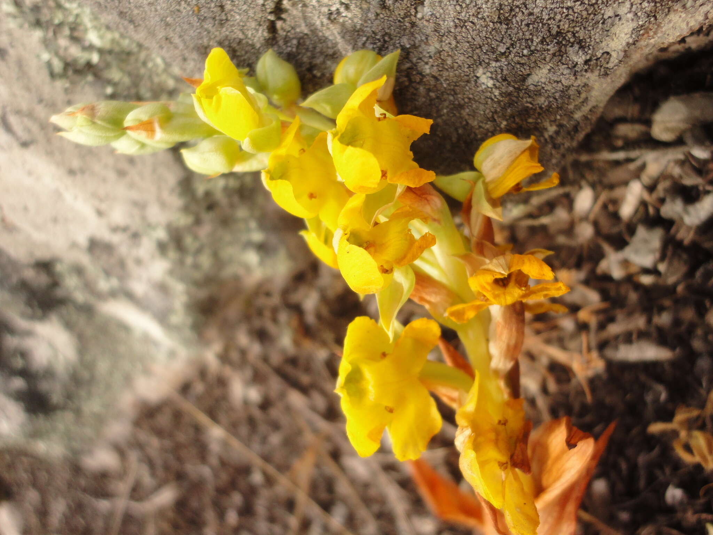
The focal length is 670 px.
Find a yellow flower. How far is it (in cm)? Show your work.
Position in the image: (388, 387)
Endpoints: (375, 322), (399, 460)
Size in the image = sqrt((399 - 375)**2 + (460 - 322)**2) = 140 px
True size ~ 1.7 cm
Depth = focal length * true size / size in the image = 670 * 1.7 / 140 = 8.1 cm
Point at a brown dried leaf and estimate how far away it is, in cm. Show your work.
Position in the image: (446, 496)
Endpoints: (408, 464), (483, 527)
Size in the image = sqrt((483 - 408)**2 + (527 - 464)**2) = 98 px
True size ~ 1.6 cm
Depth = focal length * true size / size in the image = 670 * 1.6 / 98 = 10.9 cm
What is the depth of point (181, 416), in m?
0.129
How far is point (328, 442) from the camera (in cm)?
12.1
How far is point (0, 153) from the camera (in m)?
0.105
